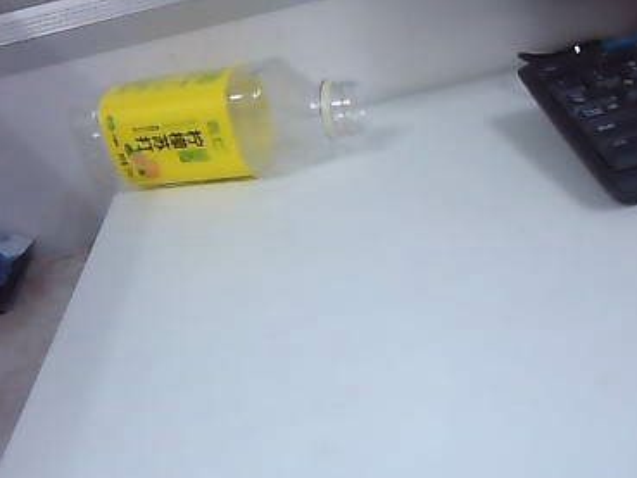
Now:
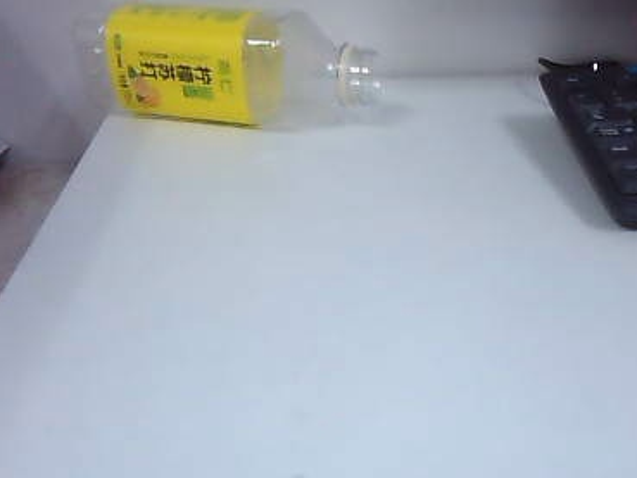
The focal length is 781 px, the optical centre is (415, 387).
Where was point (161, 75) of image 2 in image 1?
[156, 146]
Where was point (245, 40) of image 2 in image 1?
[228, 97]
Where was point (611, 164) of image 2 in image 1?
[599, 144]
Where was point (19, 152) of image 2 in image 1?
[44, 243]
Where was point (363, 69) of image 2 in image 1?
[345, 101]
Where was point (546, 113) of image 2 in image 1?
[531, 105]
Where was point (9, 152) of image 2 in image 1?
[35, 245]
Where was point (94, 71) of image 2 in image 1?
[95, 155]
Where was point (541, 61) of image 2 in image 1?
[521, 55]
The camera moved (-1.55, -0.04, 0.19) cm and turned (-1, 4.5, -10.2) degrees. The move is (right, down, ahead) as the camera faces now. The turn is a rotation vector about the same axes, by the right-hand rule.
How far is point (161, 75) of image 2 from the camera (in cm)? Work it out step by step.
Same point in image 1: (156, 146)
Lens distortion: small
With the camera's turn undone = (156, 146) rotated by (1, -4.5, 10.2) degrees = (135, 75)
Shift in x = 135 − 161 = -26 px
Pixels from centre = 135 − 415 = -280 px
Depth = (focal length × move right − pixels from centre × move ahead) ÷ shift = (781 × (-1.55) − (-280) × 0.19) ÷ (-26) = (-1210.55 − (-53.2)) ÷ (-26) = -1157.35 ÷ (-26) = 44.5 cm
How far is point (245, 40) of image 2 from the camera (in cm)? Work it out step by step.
Same point in image 1: (228, 97)
Lens distortion: small
With the camera's turn undone = (228, 97) rotated by (1, -4.5, 10.2) degrees = (218, 41)
Shift in x = 218 − 245 = -27 px
Pixels from centre = 218 − 415 = -197 px
Depth = (focal length × move right − pixels from centre × move ahead) ÷ shift = (781 × (-1.55) − (-197) × 0.19) ÷ (-27) = (-1210.55 − (-37.43)) ÷ (-27) = -1173.12 ÷ (-27) = 43.4 cm
